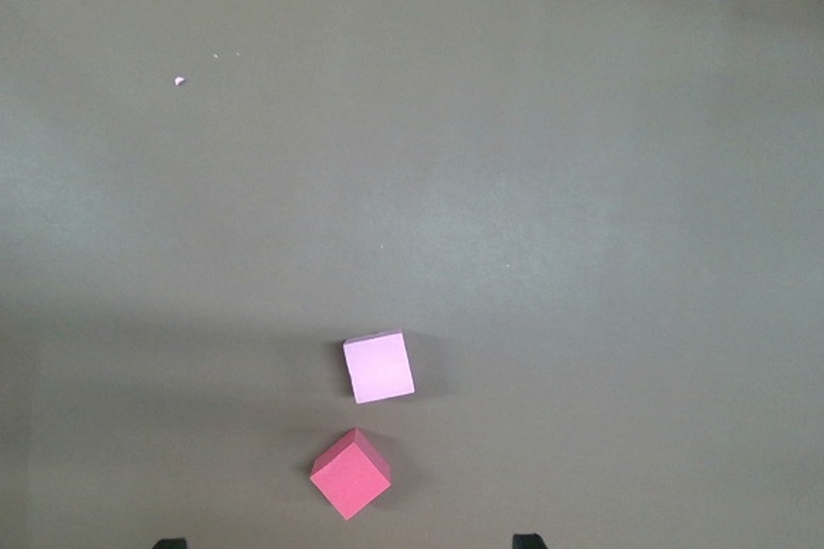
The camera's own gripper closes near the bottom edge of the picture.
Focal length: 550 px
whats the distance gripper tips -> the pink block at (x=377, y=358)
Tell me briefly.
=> Around 14.9 inches, I'd say.
